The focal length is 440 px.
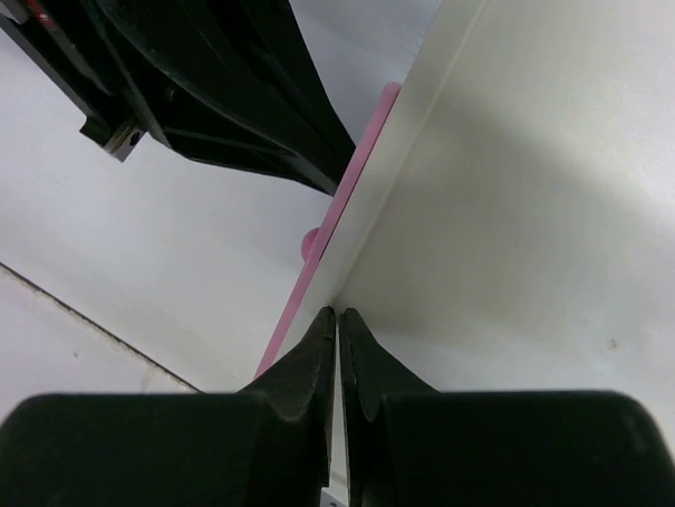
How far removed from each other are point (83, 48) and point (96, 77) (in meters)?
0.012

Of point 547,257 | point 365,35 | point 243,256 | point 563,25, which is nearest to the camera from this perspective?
point 563,25

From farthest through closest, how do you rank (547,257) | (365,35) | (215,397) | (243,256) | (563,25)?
(243,256)
(365,35)
(547,257)
(563,25)
(215,397)

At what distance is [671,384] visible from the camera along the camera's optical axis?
12.5 cm

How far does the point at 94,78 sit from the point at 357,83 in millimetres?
177

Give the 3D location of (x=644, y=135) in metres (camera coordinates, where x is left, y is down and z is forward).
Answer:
(-0.074, -0.029, 0.104)

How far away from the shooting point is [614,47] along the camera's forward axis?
0.099 meters

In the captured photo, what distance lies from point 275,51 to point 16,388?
20.47 inches

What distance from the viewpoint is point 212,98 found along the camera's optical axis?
12.5 centimetres

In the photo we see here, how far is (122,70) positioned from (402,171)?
8.5 centimetres

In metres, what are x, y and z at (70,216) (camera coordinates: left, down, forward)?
(0.227, -0.032, 0.375)

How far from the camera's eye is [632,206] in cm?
11.0

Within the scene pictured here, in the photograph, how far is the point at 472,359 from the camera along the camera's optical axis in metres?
0.137

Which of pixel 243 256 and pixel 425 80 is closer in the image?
pixel 425 80

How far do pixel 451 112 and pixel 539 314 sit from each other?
63 mm

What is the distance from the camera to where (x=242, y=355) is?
377 millimetres

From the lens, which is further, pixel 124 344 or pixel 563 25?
pixel 124 344

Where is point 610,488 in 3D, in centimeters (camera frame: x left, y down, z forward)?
(-1.9, 1.6, 3.0)

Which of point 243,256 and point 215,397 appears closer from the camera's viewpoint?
point 215,397

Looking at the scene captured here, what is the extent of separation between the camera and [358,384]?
0.083 meters

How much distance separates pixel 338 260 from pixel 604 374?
0.085 metres

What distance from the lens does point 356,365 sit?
0.094 m

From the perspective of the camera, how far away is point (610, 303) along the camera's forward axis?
12.0 centimetres
